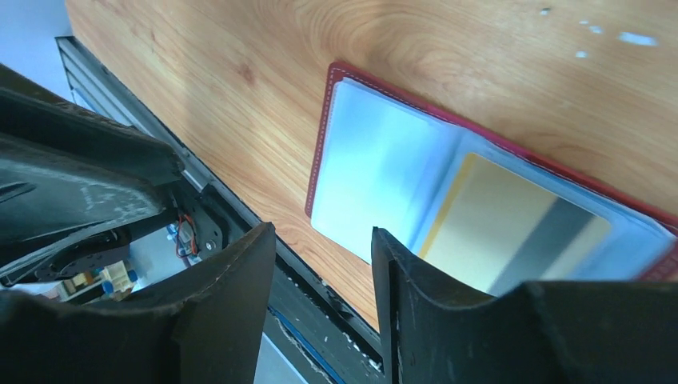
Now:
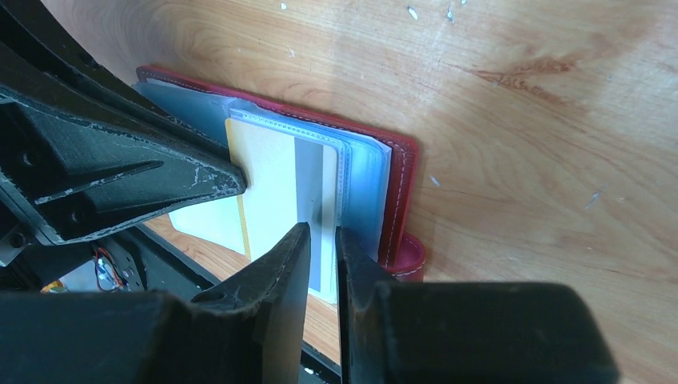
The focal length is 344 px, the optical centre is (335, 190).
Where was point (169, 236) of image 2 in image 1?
[279, 226]
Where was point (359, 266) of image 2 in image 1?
on the gripper
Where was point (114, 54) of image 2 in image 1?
[296, 44]
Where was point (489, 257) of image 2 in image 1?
out of view
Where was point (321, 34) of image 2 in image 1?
[624, 96]
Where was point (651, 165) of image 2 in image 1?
out of view
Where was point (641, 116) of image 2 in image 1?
out of view
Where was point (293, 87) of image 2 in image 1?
[544, 136]
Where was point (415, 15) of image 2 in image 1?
out of view
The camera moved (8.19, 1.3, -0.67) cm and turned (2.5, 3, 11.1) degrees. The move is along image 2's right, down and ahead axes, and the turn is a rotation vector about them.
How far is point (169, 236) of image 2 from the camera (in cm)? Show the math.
Same point in image 1: (279, 226)
Lens distortion: small
With the camera's turn undone = (279, 226) rotated by (-2.5, -3, -11.1) degrees = (270, 254)
Parallax in x = 270 - 169 = 101 px
Pixels from centre = 270 - 335 = -65 px
Depth = (focal length × move right - pixels from centre × move ahead) / parallax = (344 × 8.19 - (-65) × (-0.67)) / 101 = (2817.36 - 43.55) / 101 = 2773.81 / 101 = 27.5 cm
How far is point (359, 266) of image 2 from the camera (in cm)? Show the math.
Same point in image 1: it moves with the camera, so can't triangulate
Depth by eye ≈ 9.4 cm
